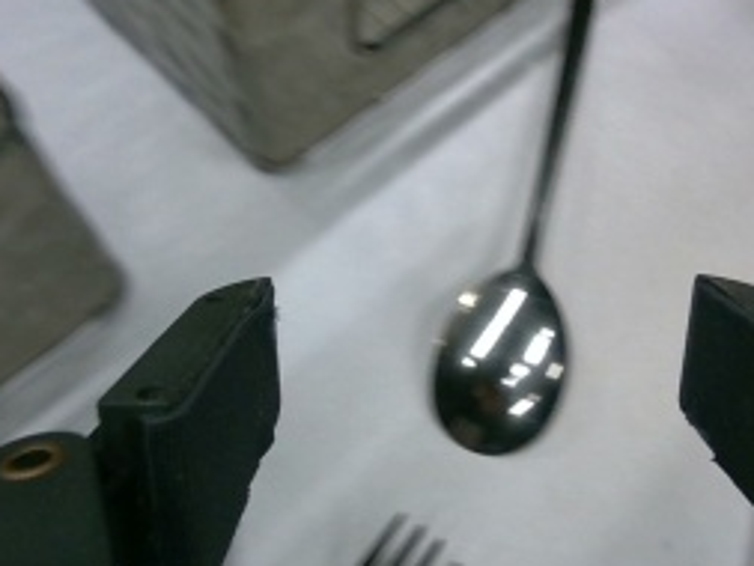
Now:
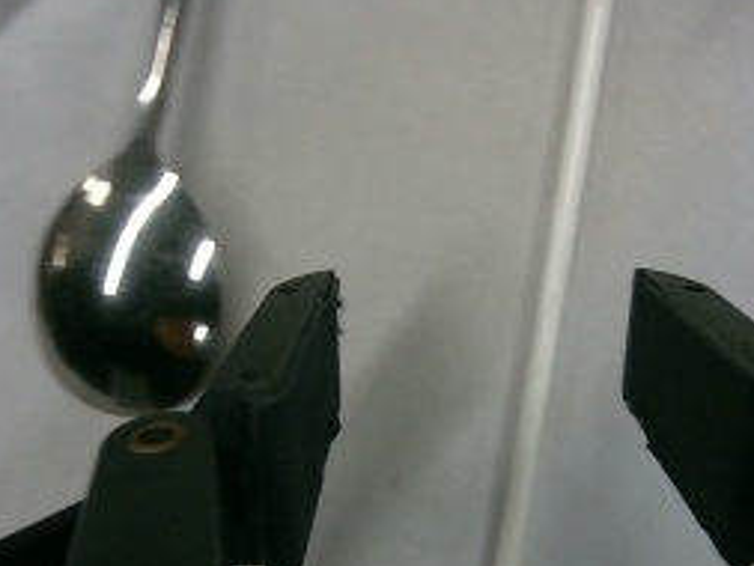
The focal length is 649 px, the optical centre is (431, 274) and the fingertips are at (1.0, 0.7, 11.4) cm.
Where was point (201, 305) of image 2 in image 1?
[530, 384]
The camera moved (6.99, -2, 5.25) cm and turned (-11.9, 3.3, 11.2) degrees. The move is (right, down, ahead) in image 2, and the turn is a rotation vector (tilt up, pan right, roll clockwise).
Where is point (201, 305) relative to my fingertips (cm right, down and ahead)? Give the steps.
Same point in image 1: (530, 384)
Lens distortion: small
With the camera's turn undone = (530, 384) rotated by (11.9, -3.3, -11.2) degrees = (497, 231)
Disparity in x = 497 - 201 = 296 px
Pixels from centre = 497 - 431 = 66 px
Depth = (focal length · move right - pixels from centre · move ahead) / disparity = (649 · 6.99 - 66 · 5.25) / 296 = (4536.51 - 346.5) / 296 = 4190.01 / 296 = 14.2 cm
Right of the camera = (x - centre x) · depth / focal length = (201 - 431) · 14.2 / 649 = -5.0 cm
Down from the camera = (y - centre y) · depth / focal length = (305 - 274) · 14.2 / 649 = 0.7 cm
Offset = (right, down, depth) - fingertips = (-5.0, 0.7, 14.2) - (1.0, 0.7, 11.4) = (-6.0, 0.0, 2.8) cm
Between the fingers? no
